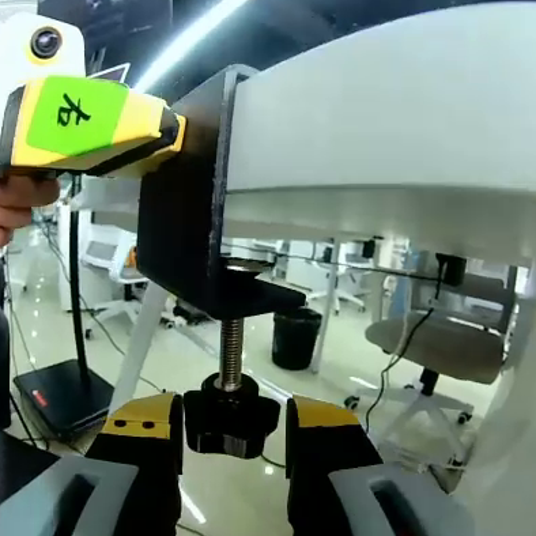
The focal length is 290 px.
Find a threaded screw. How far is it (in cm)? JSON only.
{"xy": [230, 344], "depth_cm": 9.2}
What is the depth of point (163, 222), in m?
0.077
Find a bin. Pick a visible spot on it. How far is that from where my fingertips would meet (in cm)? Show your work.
Where the fingertips would meet: pixel (263, 375), depth ≈ 12.8 cm
Bin: pixel (299, 338), depth ≈ 139.9 cm
Ahead = object depth - fingertip depth = 139.9 - 12.8 = 127.1 cm
Right of the fingertips ≈ 29.4 cm
Down from the fingertips ≈ 35.1 cm
Total distance = sqrt(ahead^2 + right^2 + down^2) = sqrt(127.1^2 + 29.4^2 + 35.1^2) = 135.1 cm
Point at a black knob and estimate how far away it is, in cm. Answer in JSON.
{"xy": [230, 423], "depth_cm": 8.6}
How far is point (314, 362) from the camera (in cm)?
141.9
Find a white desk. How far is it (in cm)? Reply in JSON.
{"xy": [446, 123], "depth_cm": 2.5}
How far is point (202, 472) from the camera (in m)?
0.677
